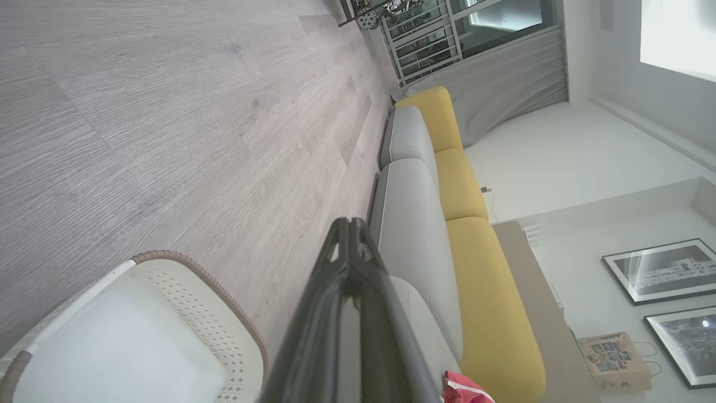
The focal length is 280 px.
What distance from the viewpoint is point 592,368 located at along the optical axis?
1320mm

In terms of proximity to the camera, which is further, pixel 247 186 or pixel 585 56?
pixel 585 56

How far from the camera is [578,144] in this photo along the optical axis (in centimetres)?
271.9

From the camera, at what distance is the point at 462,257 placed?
1.73 meters

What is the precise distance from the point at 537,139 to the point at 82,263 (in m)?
3.68

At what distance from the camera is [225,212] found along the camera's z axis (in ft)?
2.11

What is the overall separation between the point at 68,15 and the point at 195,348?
60.5cm

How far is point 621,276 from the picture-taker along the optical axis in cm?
180.6

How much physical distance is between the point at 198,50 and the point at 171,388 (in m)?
0.74

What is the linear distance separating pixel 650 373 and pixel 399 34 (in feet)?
12.46

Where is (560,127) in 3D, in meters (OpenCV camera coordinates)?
(2.350, -0.733, 3.065)

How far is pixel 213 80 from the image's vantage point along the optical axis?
2.359 ft

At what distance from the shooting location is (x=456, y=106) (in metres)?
3.44

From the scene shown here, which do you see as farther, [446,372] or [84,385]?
[446,372]

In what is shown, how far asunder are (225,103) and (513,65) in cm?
366.6

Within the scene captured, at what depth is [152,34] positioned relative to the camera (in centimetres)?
58.1

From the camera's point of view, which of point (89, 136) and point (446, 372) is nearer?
point (89, 136)

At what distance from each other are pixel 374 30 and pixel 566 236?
3023 millimetres

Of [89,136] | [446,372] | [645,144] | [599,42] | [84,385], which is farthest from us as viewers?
[599,42]

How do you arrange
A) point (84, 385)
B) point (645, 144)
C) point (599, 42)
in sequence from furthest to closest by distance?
point (599, 42) → point (645, 144) → point (84, 385)

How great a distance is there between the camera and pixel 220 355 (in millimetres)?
455

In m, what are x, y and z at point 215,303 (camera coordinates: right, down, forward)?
(-0.216, 0.172, 0.414)

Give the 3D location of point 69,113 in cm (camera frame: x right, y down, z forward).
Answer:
(-45.1, -12.3, 40.8)
